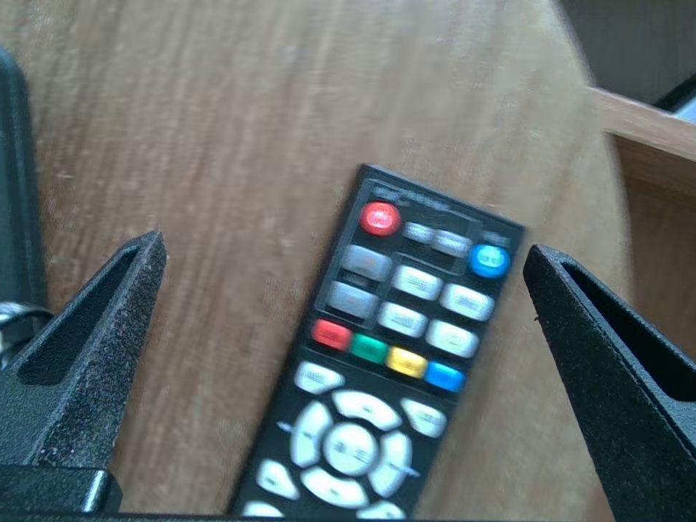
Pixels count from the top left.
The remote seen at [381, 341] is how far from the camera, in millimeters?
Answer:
137 millimeters.
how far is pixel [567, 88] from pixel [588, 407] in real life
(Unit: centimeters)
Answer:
9.8 centimeters.
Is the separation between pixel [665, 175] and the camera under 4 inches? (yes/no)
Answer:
No.
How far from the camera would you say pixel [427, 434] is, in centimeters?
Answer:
13.9 centimeters.
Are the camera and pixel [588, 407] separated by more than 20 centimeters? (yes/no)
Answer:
No.
